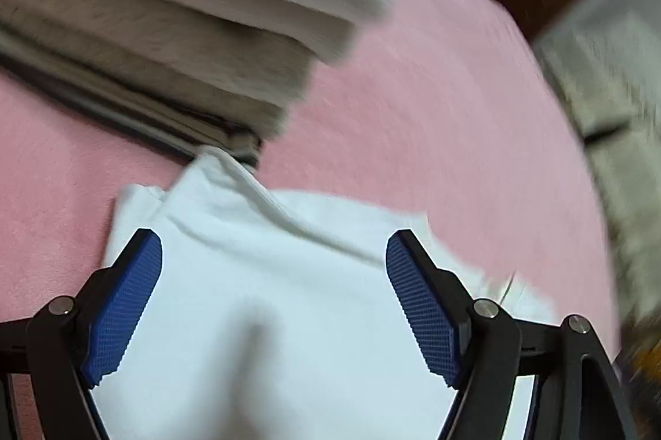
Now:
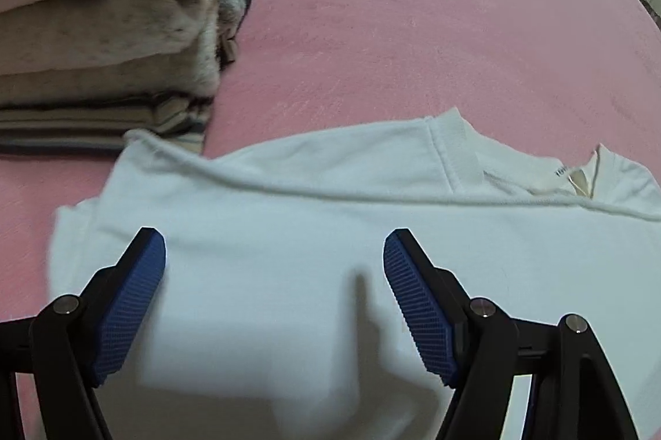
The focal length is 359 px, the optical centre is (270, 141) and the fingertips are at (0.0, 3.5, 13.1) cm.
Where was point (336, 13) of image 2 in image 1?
[362, 109]
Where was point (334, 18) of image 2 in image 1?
[360, 113]
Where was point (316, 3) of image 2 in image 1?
[350, 95]
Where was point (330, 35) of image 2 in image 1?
[354, 125]
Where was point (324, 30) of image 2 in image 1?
[351, 120]
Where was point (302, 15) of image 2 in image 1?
[338, 101]
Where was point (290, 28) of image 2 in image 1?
[327, 107]
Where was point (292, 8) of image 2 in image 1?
[332, 92]
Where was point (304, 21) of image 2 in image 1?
[338, 107]
